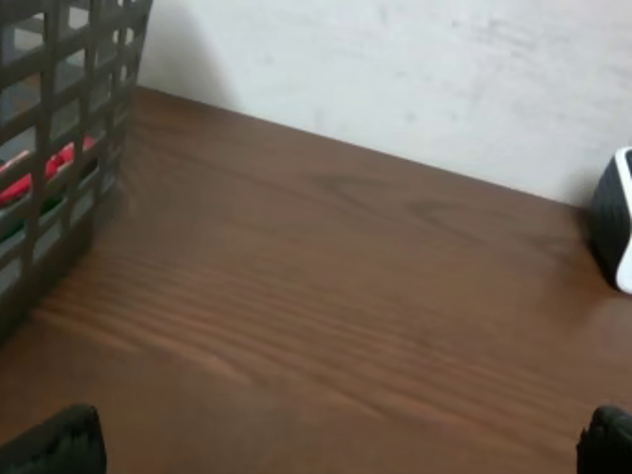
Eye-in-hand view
Quick one: the surface at (419, 39) nearer the lens than the surface at (24, 324)?
no
Say the depth of the surface at (394, 78). Report lengths in cm. No need to be exact. Answer in a sentence.
The distance between the lens and the surface at (394, 78) is 58 cm.
Report the depth value at the surface at (340, 357). Report lengths in cm. No need to be exact. Answer in a sentence.
From where the picture was taken, the surface at (340, 357) is about 35 cm away.
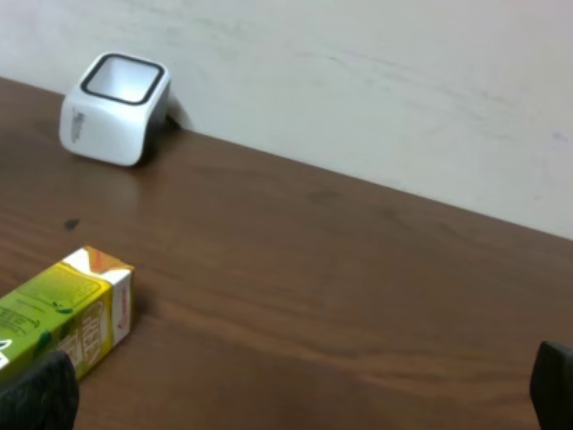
Quick one: the surface at (54, 134) nearer the lens than the surface at (46, 291)?
no
Say the depth of the surface at (73, 203). Report lengths in cm. No need to be exact. Answer in a sentence.
The distance between the lens and the surface at (73, 203) is 41 cm.
Report the depth value at the surface at (554, 64). Report lengths in cm. No need to be exact. Answer in a sentence.
From where the picture was taken, the surface at (554, 64) is about 53 cm away.
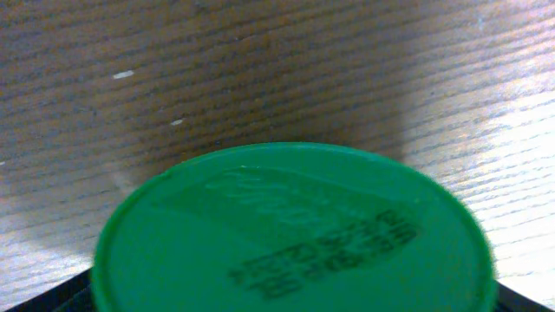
Say the depth of the surface at (35, 224). Report lengths in cm. No need to be exact. Answer in a sentence.
The distance between the lens and the surface at (35, 224) is 9 cm.
Report the depth value at the surface at (78, 159). Report lengths in cm. No need to be exact. Answer in a sentence.
From where the picture was taken, the surface at (78, 159) is about 8 cm away.
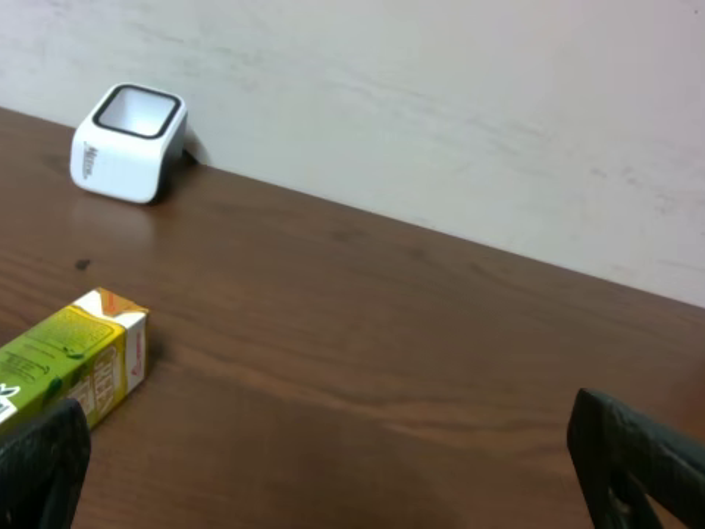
Say the depth of the surface at (8, 72). Report lengths in cm. No need to be exact. Answer in a sentence.
The distance between the lens and the surface at (8, 72) is 56 cm.
Report the depth value at the surface at (414, 443). Report lengths in cm. No need to be exact. Answer in a sentence.
From where the picture was taken, the surface at (414, 443) is about 32 cm away.
